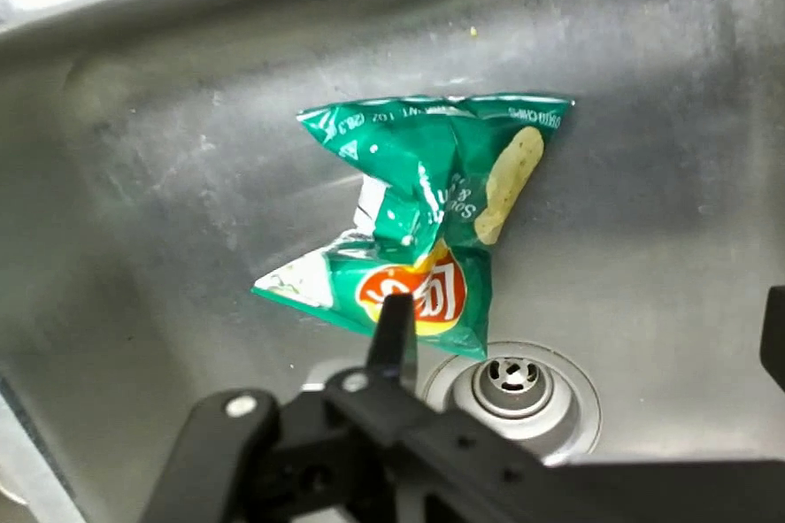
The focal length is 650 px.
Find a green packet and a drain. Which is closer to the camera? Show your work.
Green packet: at (444, 152), depth ≈ 28.2 cm
Drain: at (527, 391), depth ≈ 43.5 cm
Compare the depths: 28.2 < 43.5
Closer: green packet
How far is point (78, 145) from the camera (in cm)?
33.1
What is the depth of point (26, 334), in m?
0.285
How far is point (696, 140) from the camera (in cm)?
32.9
